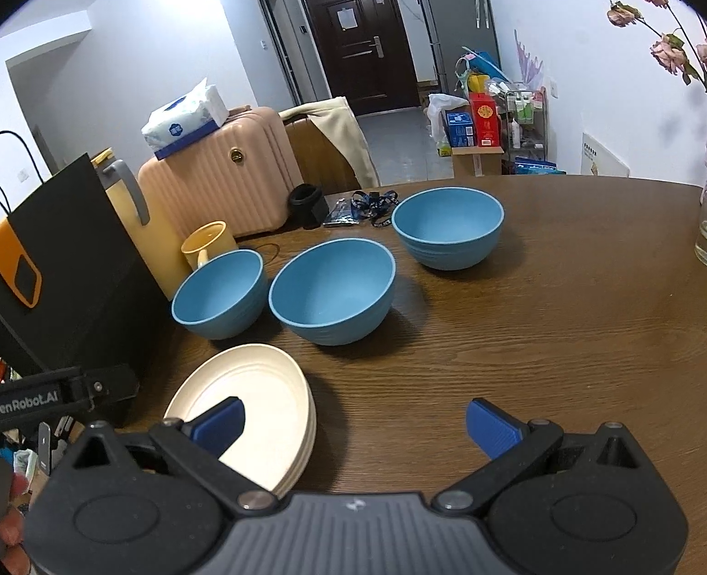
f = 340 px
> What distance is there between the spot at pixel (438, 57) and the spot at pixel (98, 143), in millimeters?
~3277 millimeters
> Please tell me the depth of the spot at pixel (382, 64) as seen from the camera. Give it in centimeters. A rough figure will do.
~382 centimeters
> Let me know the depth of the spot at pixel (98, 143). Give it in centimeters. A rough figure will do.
~248 centimeters
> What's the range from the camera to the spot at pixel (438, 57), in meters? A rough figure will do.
~2.34 meters
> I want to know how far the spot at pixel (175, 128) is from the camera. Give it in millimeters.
~476 millimeters
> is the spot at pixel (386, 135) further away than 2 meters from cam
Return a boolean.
True
